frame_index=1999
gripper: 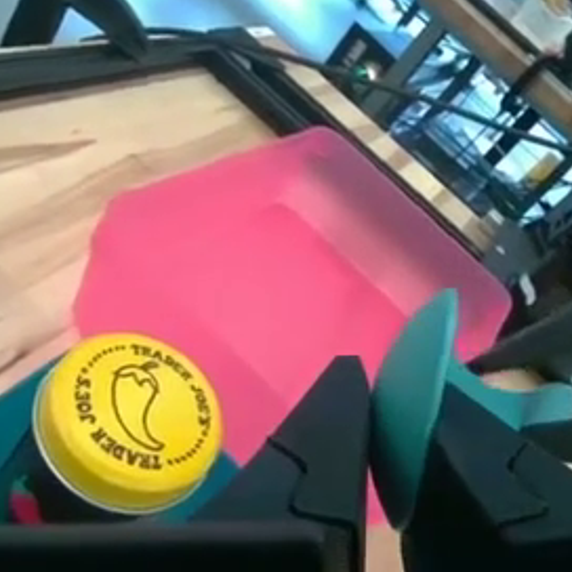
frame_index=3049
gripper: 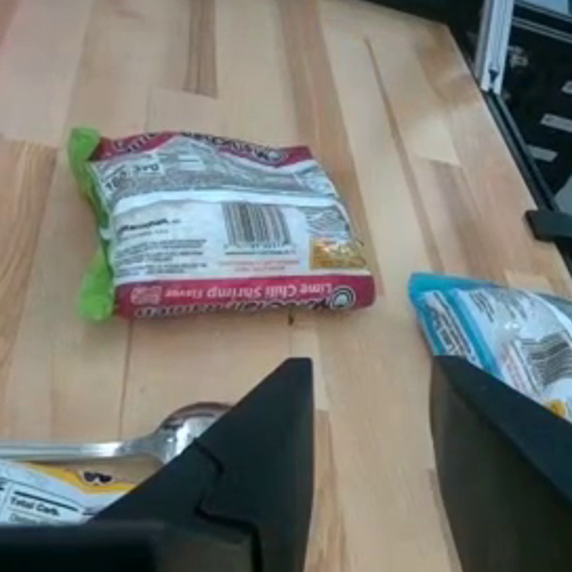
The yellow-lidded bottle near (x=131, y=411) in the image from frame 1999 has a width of 48 mm.
